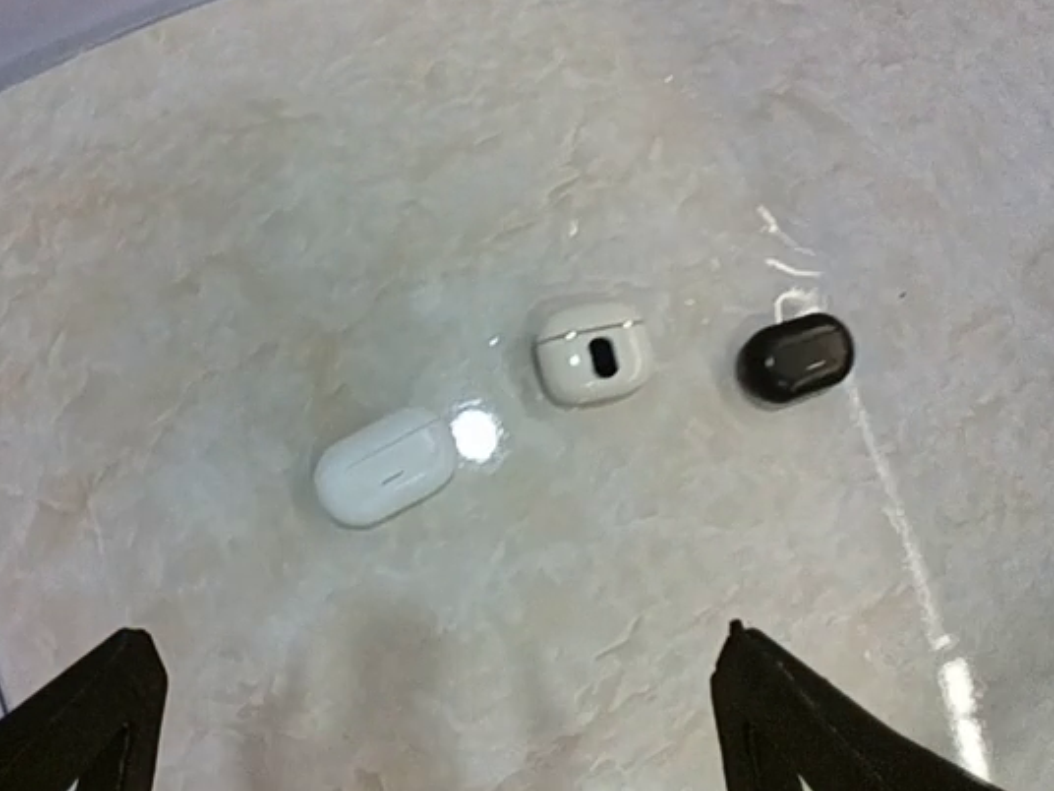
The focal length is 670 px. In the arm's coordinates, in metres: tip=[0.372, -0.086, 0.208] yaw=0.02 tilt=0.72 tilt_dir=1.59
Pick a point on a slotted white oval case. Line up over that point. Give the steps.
Slotted white oval case: at (594, 355)
Where the gripper would land: (436, 579)
Error right in the image ≈ 0.071 m
Error up in the image ≈ 0.100 m
Image right, in the arm's axes = (cos(yaw), sin(yaw)) = (cos(0.02), sin(0.02)) = (1.000, 0.020)
Image up, in the arm's axes = (-sin(yaw), cos(yaw)) = (-0.020, 1.000)
Move = error right * image right + error up * image up = 0.071 * (1.000, 0.020) + 0.100 * (-0.020, 1.000) = (0.069, 0.101) m
Goal = tip + move = (0.372, -0.086) + (0.069, 0.101) = (0.441, 0.015) m
Length of the move = sqrt(0.069^2 + 0.101^2) = 0.122 m
Lined up before moving (within 0.02 m)? 0.122 >= 0.02, so no
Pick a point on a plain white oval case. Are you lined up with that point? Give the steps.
Plain white oval case: at (388, 469)
Where the gripper would land: (436, 579)
Error right in the image ≈ -0.021 m
Error up in the image ≈ 0.049 m
Image right, in the arm's axes = (cos(yaw), sin(yaw)) = (cos(0.02), sin(0.02)) = (1.000, 0.020)
Image up, in the arm's axes = (-sin(yaw), cos(yaw)) = (-0.020, 1.000)
Move = error right * image right + error up * image up = -0.021 * (1.000, 0.020) + 0.049 * (-0.020, 1.000) = (-0.022, 0.049) m
Goal = tip + move = (0.372, -0.086) + (-0.022, 0.049) = (0.350, -0.037) m
Length of the move = sqrt((-0.022)^2 + 0.049^2) = 0.054 m
Lined up (within 0.02 m)? 0.054 >= 0.02, so no
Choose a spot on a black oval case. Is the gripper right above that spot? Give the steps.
Black oval case: at (795, 355)
Where the gripper would land: (436, 579)
Error right in the image ≈ 0.175 m
Error up in the image ≈ 0.099 m
Image right, in the arm's axes = (cos(yaw), sin(yaw)) = (cos(0.02), sin(0.02)) = (1.000, 0.020)
Image up, in the arm's axes = (-sin(yaw), cos(yaw)) = (-0.020, 1.000)
Move = error right * image right + error up * image up = 0.175 * (1.000, 0.020) + 0.099 * (-0.020, 1.000) = (0.173, 0.103) m
Goal = tip + move = (0.372, -0.086) + (0.173, 0.103) = (0.545, 0.017) m
Length of the move = sqrt(0.173^2 + 0.103^2) = 0.201 m
Lined up (within 0.02 m)? 0.201 >= 0.02, so no
